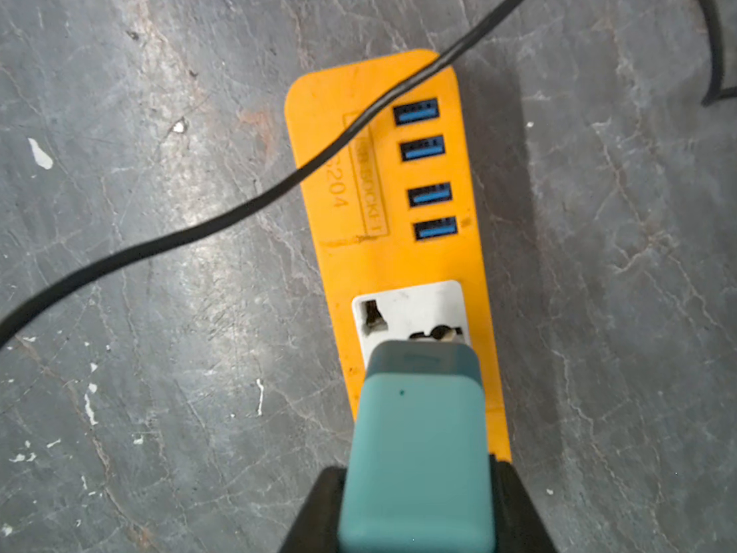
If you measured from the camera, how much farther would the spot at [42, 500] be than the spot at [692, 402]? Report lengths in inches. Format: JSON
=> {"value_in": 2.4}
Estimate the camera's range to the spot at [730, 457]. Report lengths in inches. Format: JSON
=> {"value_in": 6.6}
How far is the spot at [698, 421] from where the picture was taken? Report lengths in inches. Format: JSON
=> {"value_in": 6.5}
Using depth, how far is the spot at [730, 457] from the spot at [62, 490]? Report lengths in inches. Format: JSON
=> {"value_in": 11.0}
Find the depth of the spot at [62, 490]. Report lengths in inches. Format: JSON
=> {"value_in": 8.7}
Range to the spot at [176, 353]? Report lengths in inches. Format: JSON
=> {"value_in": 7.5}
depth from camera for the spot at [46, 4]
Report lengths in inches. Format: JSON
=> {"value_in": 6.1}
